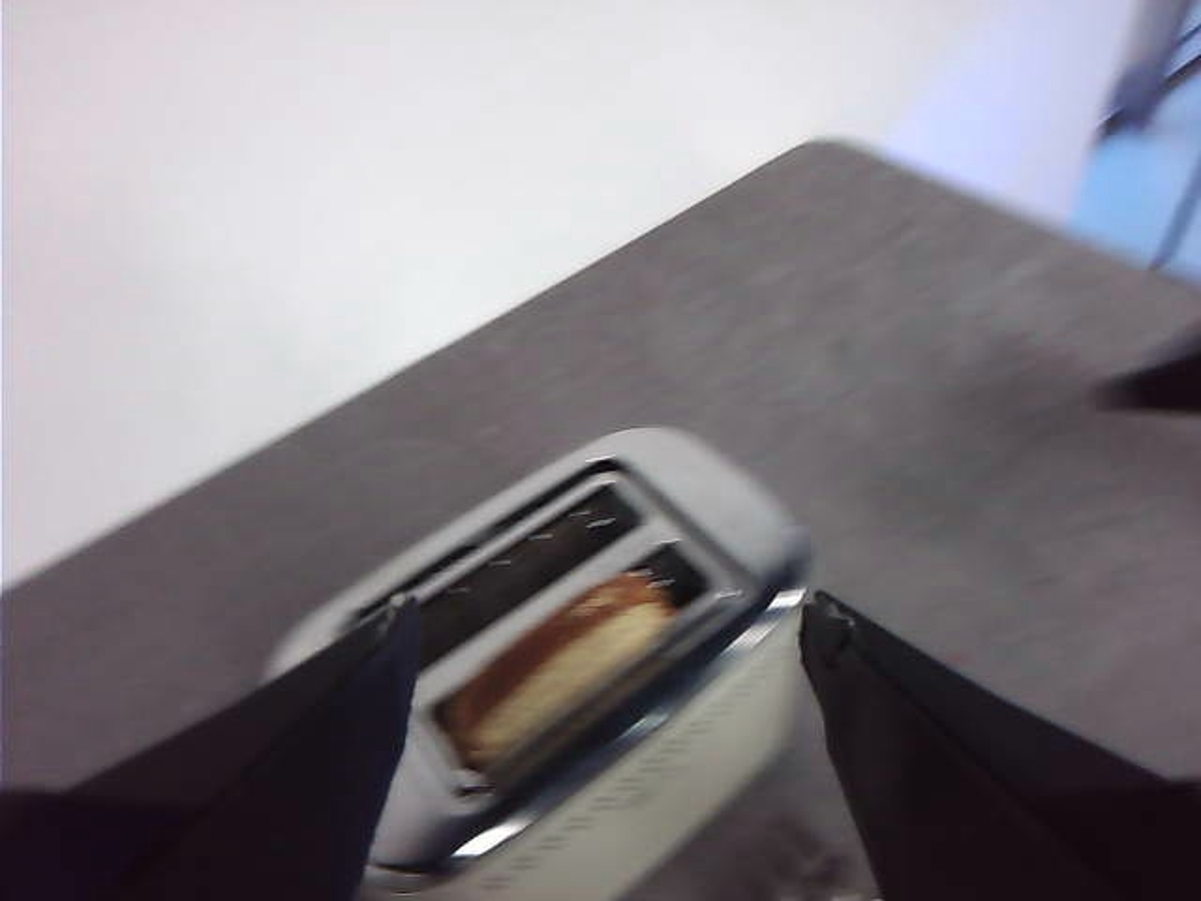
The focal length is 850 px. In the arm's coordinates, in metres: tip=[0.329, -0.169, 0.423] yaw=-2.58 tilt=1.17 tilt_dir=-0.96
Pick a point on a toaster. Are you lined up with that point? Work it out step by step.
Toaster: pixel (751, 565)
Where the gripper would land if lowered straight down: below the picture
Error right in the picture ≈ 0.040 m
Error up in the picture ≈ 0.190 m
Picture right, in the arm's axes = (cos(yaw), sin(yaw)) = (cos(-2.58), sin(-2.58)) = (-0.846, -0.533)
Picture up, in the arm's axes = (-sin(yaw), cos(yaw)) = (0.533, -0.846)
Move = error right · picture right + error up · picture up = 0.040 · (-0.846, -0.533) + 0.190 · (0.533, -0.846) = (0.067, -0.182) m
New position = tip + move = (0.329, -0.169) + (0.067, -0.182) = (0.396, -0.351) m
Length of the move = √(0.067² + (-0.182)²) = 0.194 m
Lined up (within 0.02 m)? 0.194 ≥ 0.02, so no
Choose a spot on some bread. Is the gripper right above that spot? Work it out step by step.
Bread: pixel (565, 665)
Where the gripper would land if lowered straight down: below the picture
Error right in the picture ≈ -0.051 m
Error up in the picture ≈ 0.139 m
Picture right, in the arm's axes = (cos(yaw), sin(yaw)) = (cos(-2.58), sin(-2.58)) = (-0.846, -0.533)
Picture up, in the arm's axes = (-sin(yaw), cos(yaw)) = (0.533, -0.846)
Move = error right · picture right + error up · picture up = -0.051 · (-0.846, -0.533) + 0.139 · (0.533, -0.846) = (0.117, -0.090) m
New position = tip + move = (0.329, -0.169) + (0.117, -0.090) = (0.446, -0.259) m
Length of the move = √(0.117² + (-0.090)²) = 0.148 m
Lined up (within 0.02 m)? 0.148 ≥ 0.02, so no
